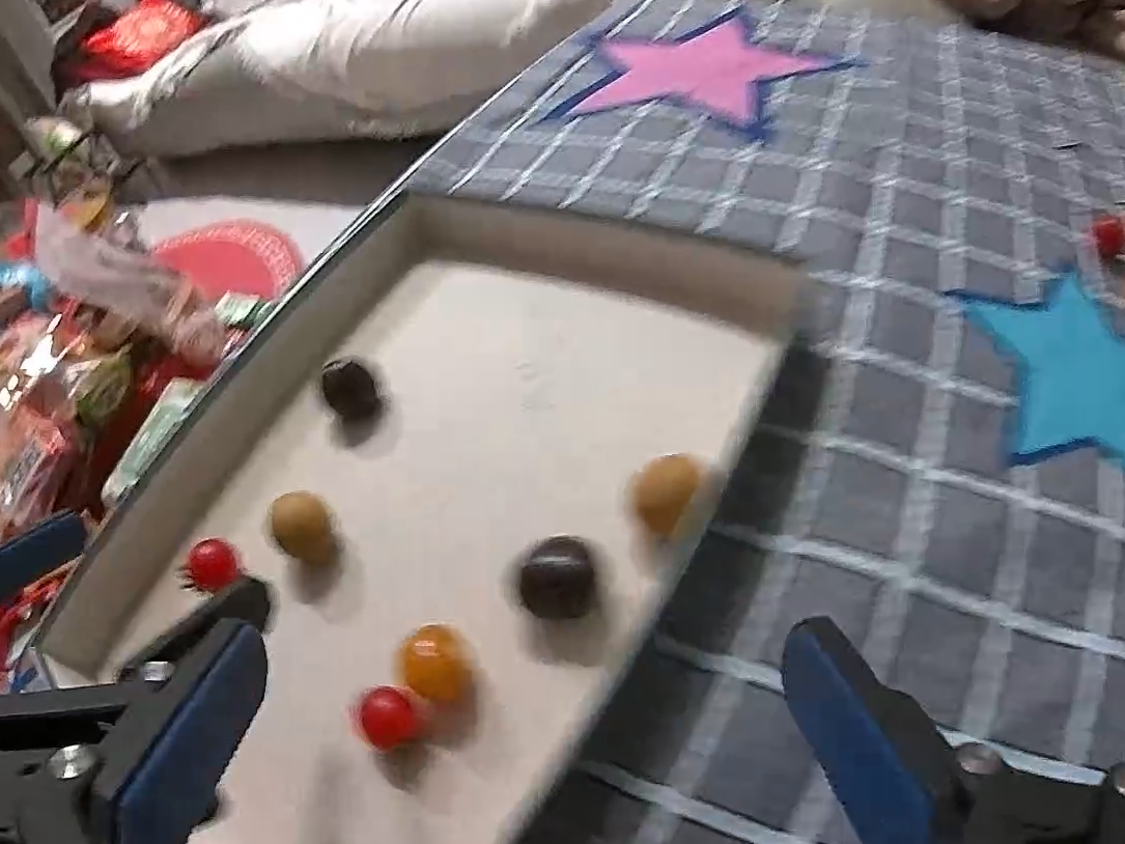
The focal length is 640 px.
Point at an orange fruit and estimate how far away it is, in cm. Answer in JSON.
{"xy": [437, 672], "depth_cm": 17.3}
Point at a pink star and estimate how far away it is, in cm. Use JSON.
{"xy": [713, 68], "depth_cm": 37.7}
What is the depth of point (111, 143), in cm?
200.2
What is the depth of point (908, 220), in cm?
25.1
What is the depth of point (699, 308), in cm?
24.8
